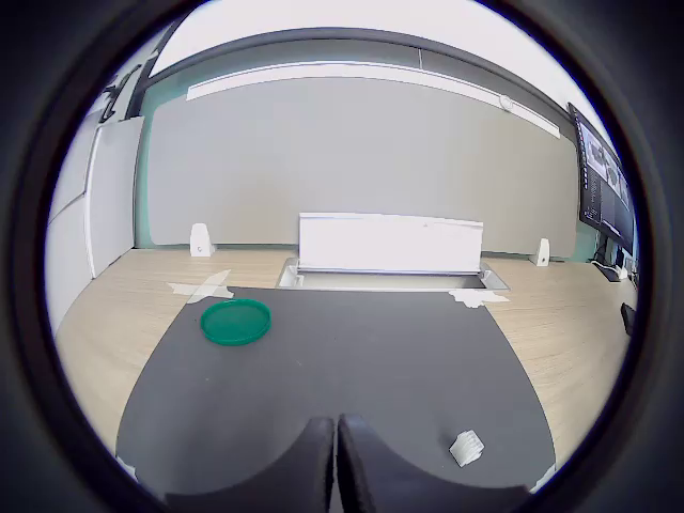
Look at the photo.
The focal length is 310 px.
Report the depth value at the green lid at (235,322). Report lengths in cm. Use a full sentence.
The green lid at (235,322) sits 31.3 centimeters from the camera.
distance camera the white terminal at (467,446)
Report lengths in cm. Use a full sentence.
Measured from the camera, the white terminal at (467,446) is 14.6 centimeters away.
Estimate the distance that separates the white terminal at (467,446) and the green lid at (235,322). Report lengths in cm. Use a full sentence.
Between the white terminal at (467,446) and the green lid at (235,322), the distance is 27.1 centimeters.
